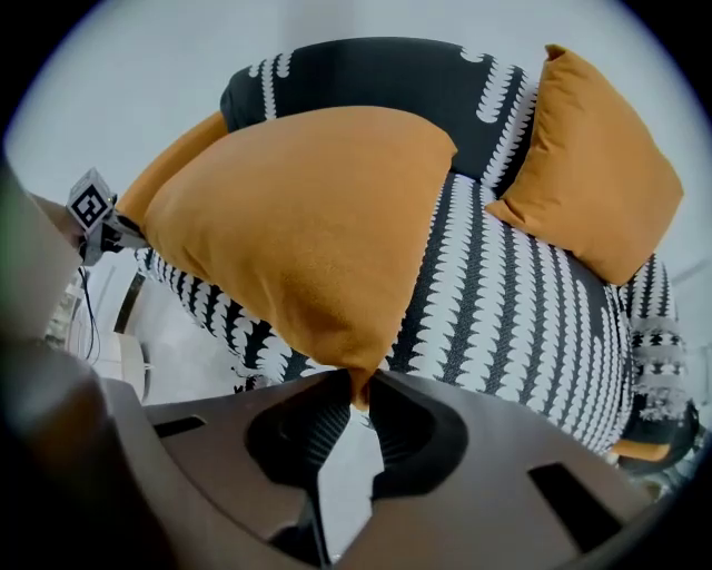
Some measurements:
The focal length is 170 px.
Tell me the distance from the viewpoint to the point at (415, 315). Somewhere near 7.6 inches.
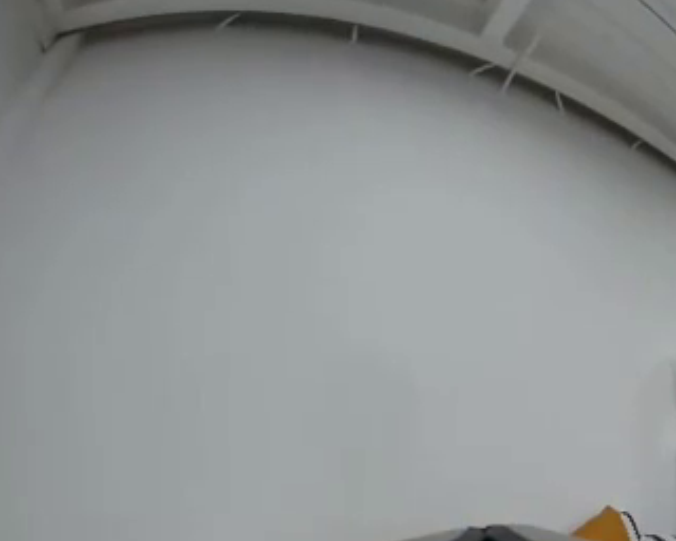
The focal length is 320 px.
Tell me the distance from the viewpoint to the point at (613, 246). Somewhere near 42.5 inches.
